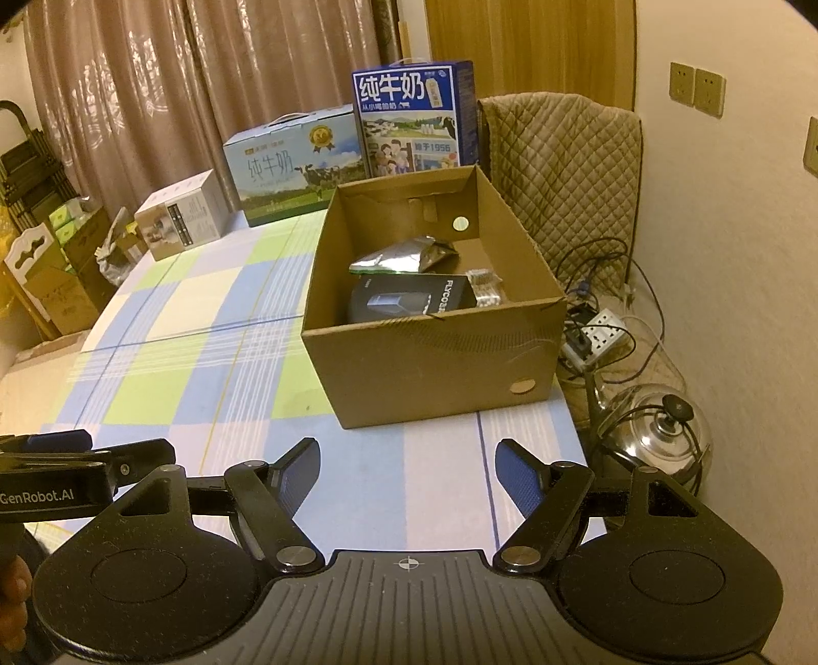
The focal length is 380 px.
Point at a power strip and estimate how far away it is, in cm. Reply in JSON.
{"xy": [603, 338], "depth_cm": 74.2}
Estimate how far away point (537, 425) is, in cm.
34.7
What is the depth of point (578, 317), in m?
0.840
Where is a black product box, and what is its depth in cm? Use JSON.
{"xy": [379, 296], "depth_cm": 39.6}
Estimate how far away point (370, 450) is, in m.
0.353
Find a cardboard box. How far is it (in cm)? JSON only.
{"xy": [461, 361], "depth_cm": 31.4}
